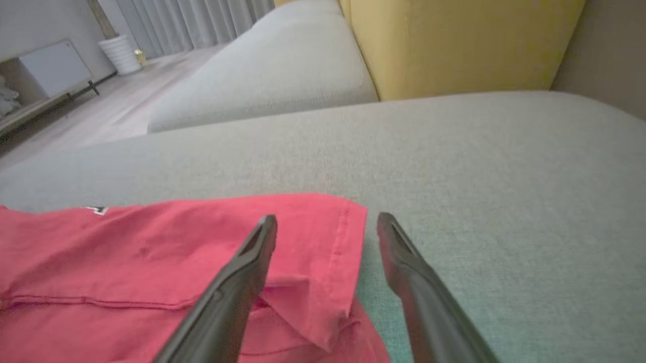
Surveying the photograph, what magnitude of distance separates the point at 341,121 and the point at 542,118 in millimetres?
233

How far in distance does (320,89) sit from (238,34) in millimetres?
3539

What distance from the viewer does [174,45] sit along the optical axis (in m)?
3.314

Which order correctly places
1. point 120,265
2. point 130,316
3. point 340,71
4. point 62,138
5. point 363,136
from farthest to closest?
point 62,138, point 340,71, point 363,136, point 120,265, point 130,316

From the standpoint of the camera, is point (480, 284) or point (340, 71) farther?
point (340, 71)

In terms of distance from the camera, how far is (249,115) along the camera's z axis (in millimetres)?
544

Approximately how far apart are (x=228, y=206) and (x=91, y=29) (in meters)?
3.897

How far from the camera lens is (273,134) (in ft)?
1.049

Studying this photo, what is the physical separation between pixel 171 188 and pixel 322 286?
0.703ft

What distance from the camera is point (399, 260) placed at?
0.083 m

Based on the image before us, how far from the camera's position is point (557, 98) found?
330 mm

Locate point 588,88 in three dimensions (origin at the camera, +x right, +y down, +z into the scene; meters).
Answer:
(0.451, -0.192, 0.398)

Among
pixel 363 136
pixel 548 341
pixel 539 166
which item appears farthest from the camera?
pixel 363 136

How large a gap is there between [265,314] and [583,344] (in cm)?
16.6

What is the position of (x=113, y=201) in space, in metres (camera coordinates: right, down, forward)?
(-0.222, 0.001, 0.257)

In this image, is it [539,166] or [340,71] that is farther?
[340,71]

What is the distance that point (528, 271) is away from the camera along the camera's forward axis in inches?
5.91

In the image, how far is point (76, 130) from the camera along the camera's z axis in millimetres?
1668

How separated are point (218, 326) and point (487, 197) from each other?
0.683ft

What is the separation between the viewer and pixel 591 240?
159mm

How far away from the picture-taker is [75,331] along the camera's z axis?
0.155 metres

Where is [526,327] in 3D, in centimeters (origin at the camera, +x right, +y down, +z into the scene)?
(11.0, 6.9, 13.0)
